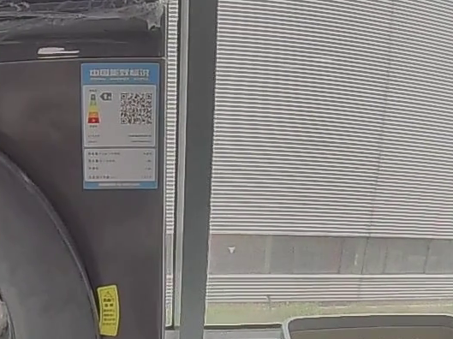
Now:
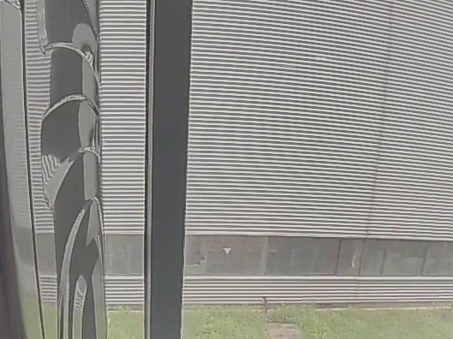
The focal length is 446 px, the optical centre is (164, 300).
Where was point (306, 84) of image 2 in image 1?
[306, 91]
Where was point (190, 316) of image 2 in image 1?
[211, 285]
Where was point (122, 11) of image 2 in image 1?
hidden
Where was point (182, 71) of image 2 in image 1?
[209, 82]
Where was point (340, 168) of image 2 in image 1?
[335, 160]
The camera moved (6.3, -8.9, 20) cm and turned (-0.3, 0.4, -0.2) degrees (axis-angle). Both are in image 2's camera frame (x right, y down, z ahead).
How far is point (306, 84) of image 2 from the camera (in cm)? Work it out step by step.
In image 1: (306, 91)
Lens distortion: too large to triangulate
Depth by eye ≈ 88.1 cm
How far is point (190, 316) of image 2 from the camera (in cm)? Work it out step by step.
In image 1: (211, 285)
Lens distortion: small
With the camera's turn undone = (211, 285) rotated by (0.3, -0.4, 0.2) degrees = (208, 283)
Parallax in y = 283 - 316 = -33 px
Pixels from centre = 283 - 300 = -17 px
Depth = (focal length · move down - pixels from centre · move ahead) / parallax = (446 · (-8.9) - (-17) · 20) / (-33) = (-3969.4 - (-340)) / (-33) = -3629.4 / (-33) = 110.0 cm
